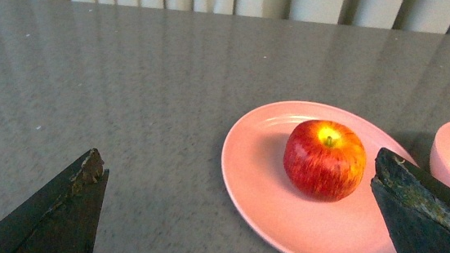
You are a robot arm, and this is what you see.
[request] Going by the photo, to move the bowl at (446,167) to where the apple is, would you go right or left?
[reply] left
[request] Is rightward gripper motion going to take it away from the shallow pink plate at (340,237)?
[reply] no
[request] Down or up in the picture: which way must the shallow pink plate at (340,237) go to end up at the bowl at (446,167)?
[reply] up
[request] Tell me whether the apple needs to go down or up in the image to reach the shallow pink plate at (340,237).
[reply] down
